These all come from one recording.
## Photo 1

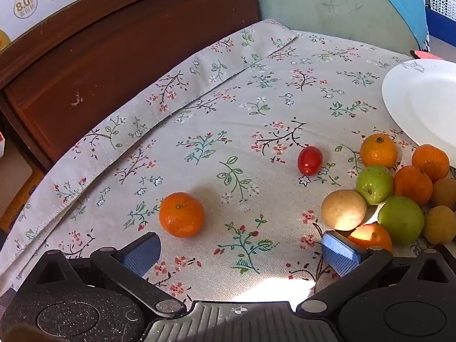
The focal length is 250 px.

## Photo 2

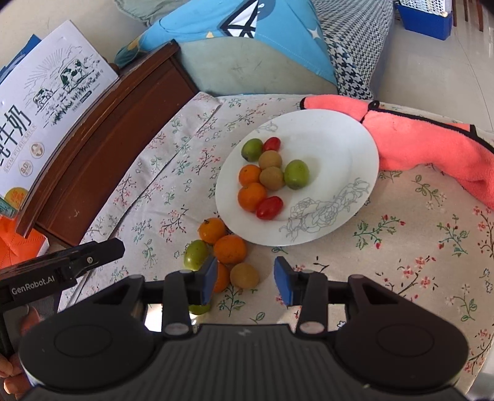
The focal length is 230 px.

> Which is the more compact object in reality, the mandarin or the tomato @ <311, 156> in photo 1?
The tomato.
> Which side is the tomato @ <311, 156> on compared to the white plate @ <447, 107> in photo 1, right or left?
Left.
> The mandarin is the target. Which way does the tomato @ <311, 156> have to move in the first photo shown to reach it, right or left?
Left.
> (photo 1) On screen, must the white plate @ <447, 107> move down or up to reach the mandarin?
Down.
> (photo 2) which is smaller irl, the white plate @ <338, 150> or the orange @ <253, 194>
The orange.
